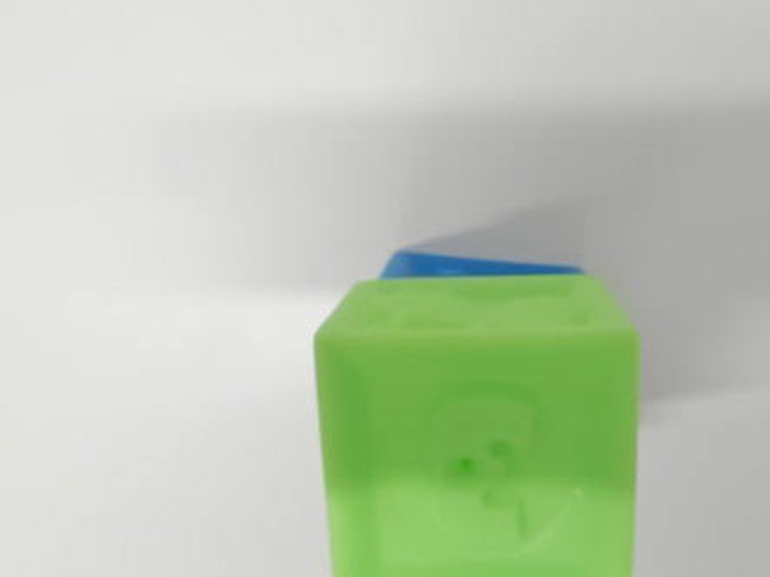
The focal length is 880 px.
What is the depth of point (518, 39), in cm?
22.8
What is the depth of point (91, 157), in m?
0.238
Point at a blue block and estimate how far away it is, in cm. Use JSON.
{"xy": [405, 265], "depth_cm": 23.8}
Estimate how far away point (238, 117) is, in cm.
23.4
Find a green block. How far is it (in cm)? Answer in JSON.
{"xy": [478, 398], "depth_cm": 15.0}
